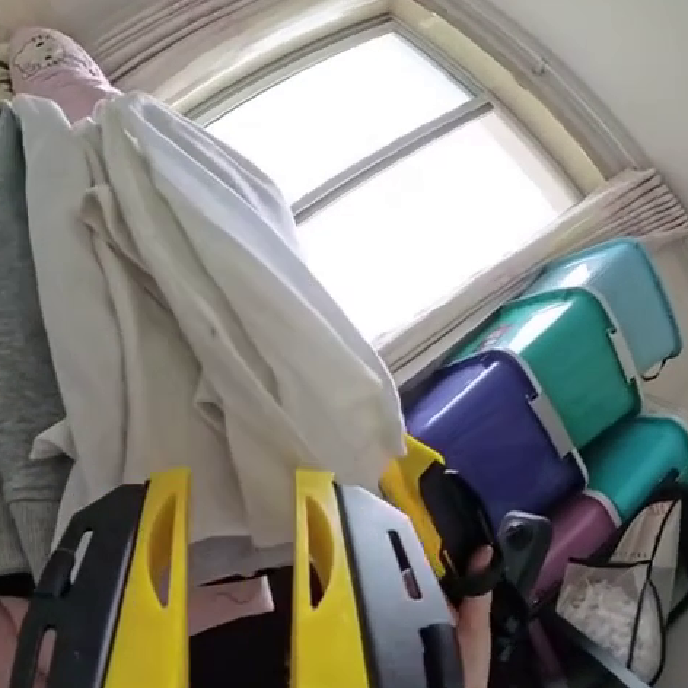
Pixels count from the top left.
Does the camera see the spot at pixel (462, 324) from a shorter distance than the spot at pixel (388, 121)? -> Yes
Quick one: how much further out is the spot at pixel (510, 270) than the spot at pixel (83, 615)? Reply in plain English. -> Approximately 1.52 m.
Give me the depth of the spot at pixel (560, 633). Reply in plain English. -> The depth is 0.75 m.
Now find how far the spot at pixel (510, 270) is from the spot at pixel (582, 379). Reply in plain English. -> Around 0.65 m, point to point.
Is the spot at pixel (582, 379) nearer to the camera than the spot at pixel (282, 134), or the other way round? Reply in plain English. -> The spot at pixel (582, 379) is the nearer one.
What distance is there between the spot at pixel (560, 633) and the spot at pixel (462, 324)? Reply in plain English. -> Roughly 1.03 m in a straight line.
